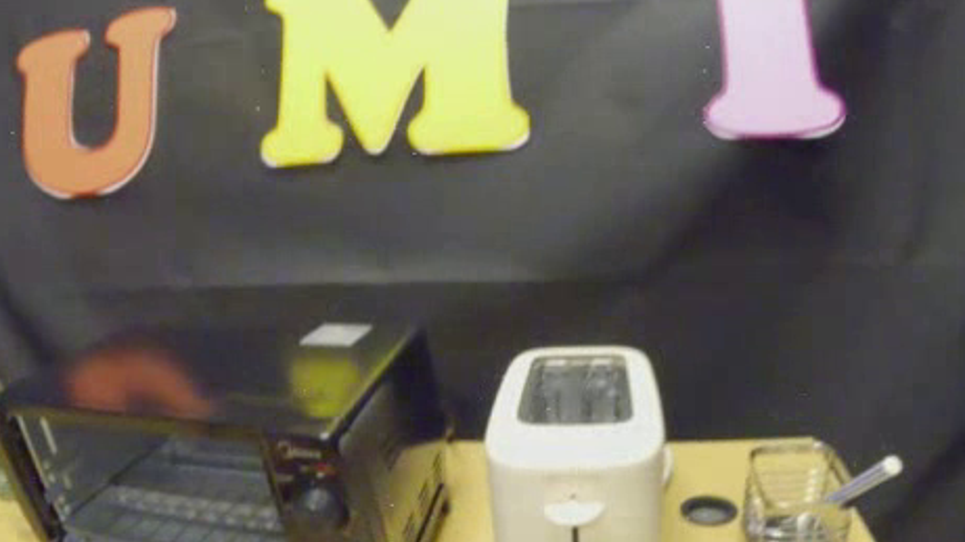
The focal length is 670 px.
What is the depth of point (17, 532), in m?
0.497
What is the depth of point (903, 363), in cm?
77.0
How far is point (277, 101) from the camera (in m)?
0.785
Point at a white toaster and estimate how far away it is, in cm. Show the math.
Location: (549, 522)
Edge pixels: (488, 479), (664, 479)
Span in the image = 664 - 488 = 176 px
Physical span ≈ 11.9 cm
Distance = focal length × physical span / span in the image = 670 × 11.9 / 176 = 45.3 cm
